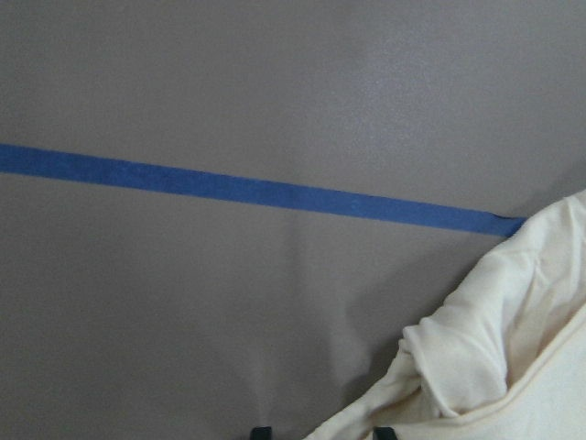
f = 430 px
Can you tell if point x=356, y=281 is more than 30 centimetres away from the camera?
No.
Which of point x=132, y=148 and point x=394, y=154 is at the front, depth-wise?
point x=132, y=148
what is distance of point x=220, y=383 to the camera
In cm, please. Leave out the unit.
15.4
How far away from the viewer does point x=25, y=144 sit? In cm, please. Leave out the unit.
14.8
What distance is point x=348, y=253 from the camera at? In cm, please. Leave out the unit.
17.0
